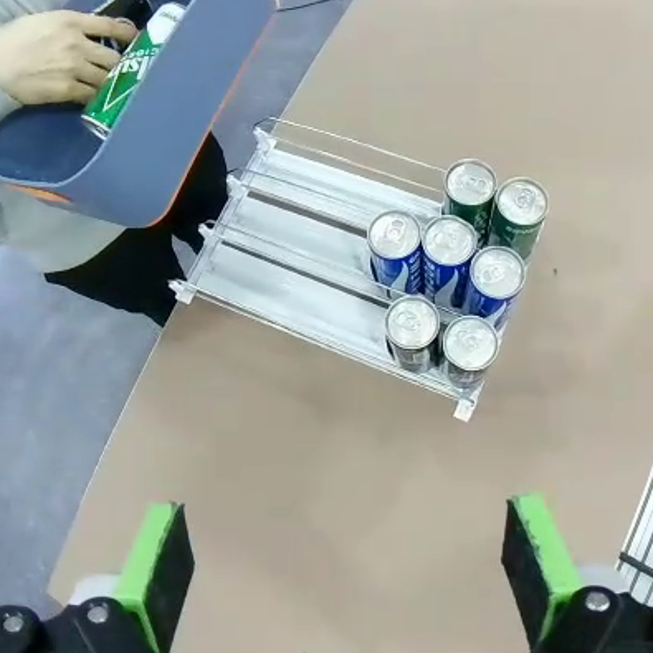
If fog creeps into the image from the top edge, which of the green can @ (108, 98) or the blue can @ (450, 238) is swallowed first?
the green can
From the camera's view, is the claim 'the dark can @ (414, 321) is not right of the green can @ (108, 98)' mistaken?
yes
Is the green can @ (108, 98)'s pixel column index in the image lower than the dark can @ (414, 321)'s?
yes
